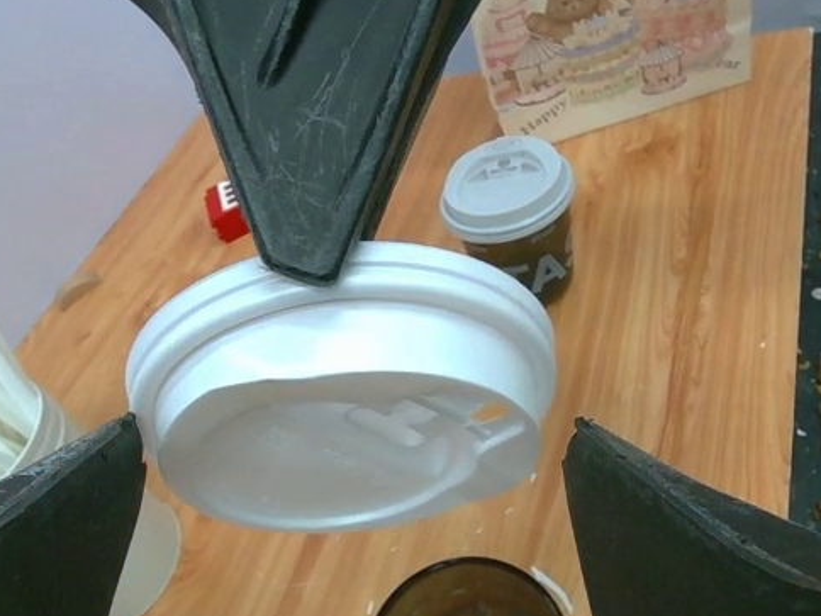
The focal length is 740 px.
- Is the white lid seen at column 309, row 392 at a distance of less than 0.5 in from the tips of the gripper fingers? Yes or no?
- No
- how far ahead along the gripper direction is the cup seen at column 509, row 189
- 30 cm
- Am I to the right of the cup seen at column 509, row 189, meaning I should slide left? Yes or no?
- No
